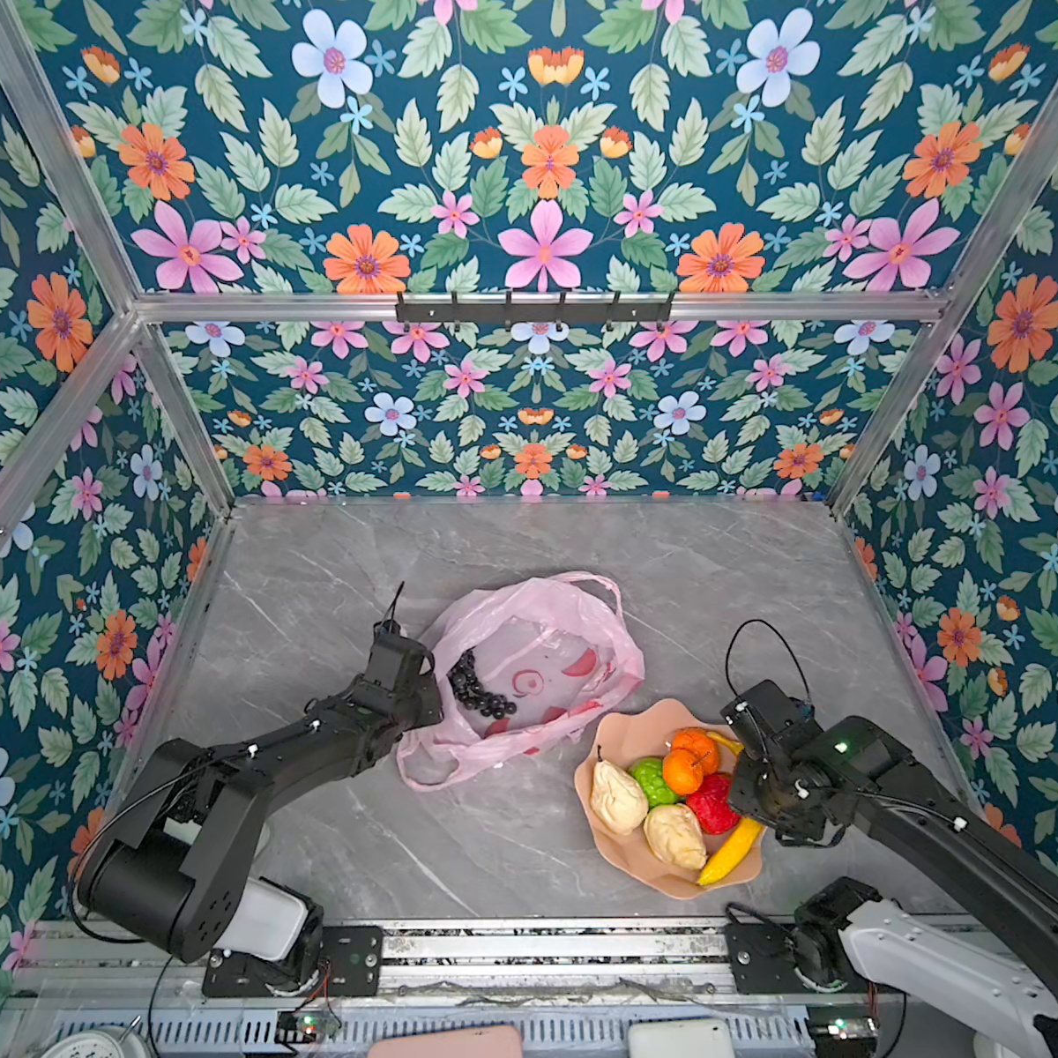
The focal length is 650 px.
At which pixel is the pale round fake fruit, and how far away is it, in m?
(619, 797), 0.796 m
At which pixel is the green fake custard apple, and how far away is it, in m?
(649, 770), 0.838 m
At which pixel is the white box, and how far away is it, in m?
(704, 1034), 0.689 m
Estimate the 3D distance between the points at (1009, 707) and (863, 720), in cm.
47.5
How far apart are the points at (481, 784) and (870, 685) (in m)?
0.612
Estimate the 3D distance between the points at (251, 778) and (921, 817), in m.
0.518
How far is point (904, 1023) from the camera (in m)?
0.714
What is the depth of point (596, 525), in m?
1.199
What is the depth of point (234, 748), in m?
0.516
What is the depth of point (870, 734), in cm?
56.7
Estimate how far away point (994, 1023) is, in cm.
50.6
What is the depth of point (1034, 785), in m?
0.833
